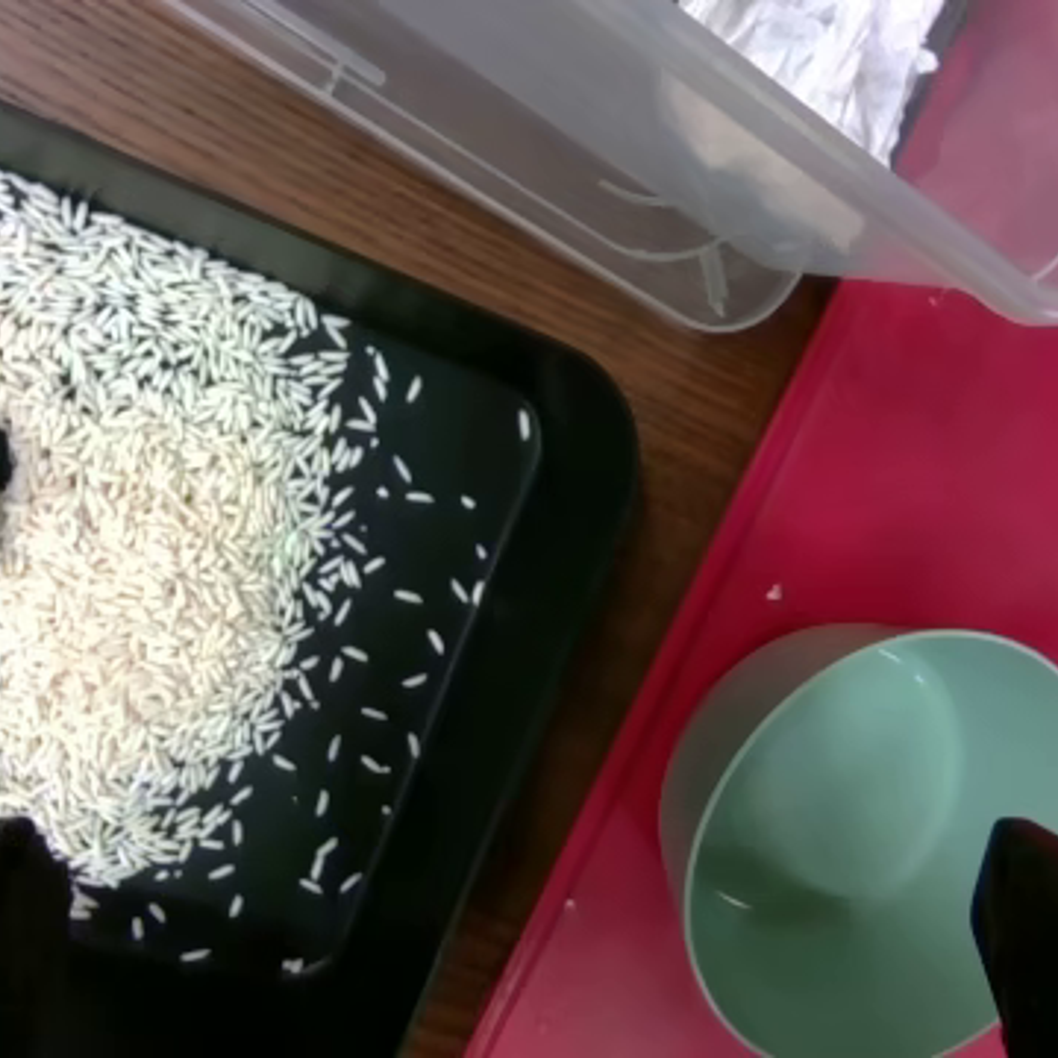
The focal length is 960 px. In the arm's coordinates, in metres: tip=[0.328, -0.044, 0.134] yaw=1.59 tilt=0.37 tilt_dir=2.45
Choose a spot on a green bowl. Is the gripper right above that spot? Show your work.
Green bowl: at (883, 736)
Going straight down, the gripper lands at: (373, 569)
Offset right in the image: about 0.146 m
Offset up in the image: about -0.056 m
Image right, in the arm's axes = (cos(yaw), sin(yaw)) = (cos(1.59), sin(1.59)) = (-0.019, 1.000)
Image up, in the arm's axes = (-sin(yaw), cos(yaw)) = (-1.000, -0.019)
Move = offset right * image right + offset up * image up = 0.146 * (-0.019, 1.000) + (-0.056) * (-1.000, -0.019) = (0.053, 0.147) m
New position = tip + move = (0.328, -0.044) + (0.053, 0.147) = (0.381, 0.103) m
Length of the move = sqrt(0.053^2 + 0.147^2) = 0.156 m
Lined up (within 0.02 m)? 0.156 >= 0.02, so no
